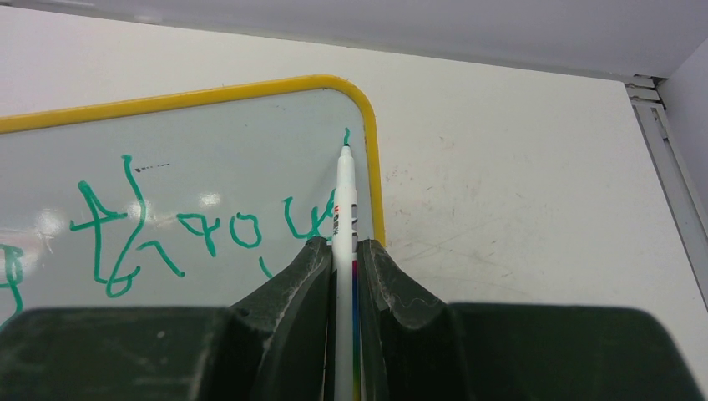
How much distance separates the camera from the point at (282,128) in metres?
0.167
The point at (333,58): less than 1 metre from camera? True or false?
True.
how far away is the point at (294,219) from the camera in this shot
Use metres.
0.185
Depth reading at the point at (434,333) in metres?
0.036
